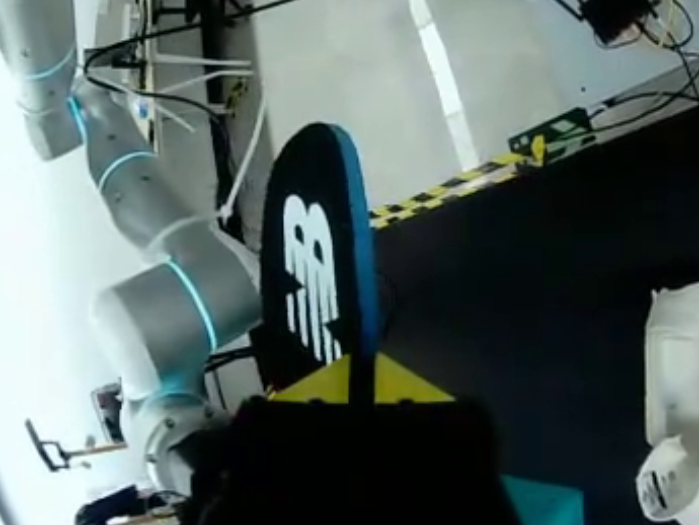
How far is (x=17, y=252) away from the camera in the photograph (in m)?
2.253

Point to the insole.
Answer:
(317, 256)

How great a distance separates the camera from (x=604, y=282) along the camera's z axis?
0.391 meters

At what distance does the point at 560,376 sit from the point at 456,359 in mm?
170

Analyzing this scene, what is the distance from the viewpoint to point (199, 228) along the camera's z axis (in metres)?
0.410

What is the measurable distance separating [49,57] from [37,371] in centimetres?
275.6

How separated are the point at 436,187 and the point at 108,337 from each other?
1.437 meters

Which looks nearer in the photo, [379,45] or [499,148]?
[499,148]

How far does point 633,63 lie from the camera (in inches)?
31.13

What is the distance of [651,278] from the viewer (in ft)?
1.135

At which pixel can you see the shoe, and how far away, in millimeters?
(691, 406), 258 millimeters

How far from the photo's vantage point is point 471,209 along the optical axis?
0.529 metres

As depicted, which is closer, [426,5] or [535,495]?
[535,495]

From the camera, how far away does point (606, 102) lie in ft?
2.971

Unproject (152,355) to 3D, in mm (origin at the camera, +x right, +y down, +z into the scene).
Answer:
(-164, 82, 327)

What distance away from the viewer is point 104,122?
1.518ft

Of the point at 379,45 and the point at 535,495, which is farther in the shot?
the point at 379,45

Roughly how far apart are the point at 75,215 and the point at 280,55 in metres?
1.780

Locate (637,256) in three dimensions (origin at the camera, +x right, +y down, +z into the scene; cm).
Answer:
(28.5, 0.3, 35.6)
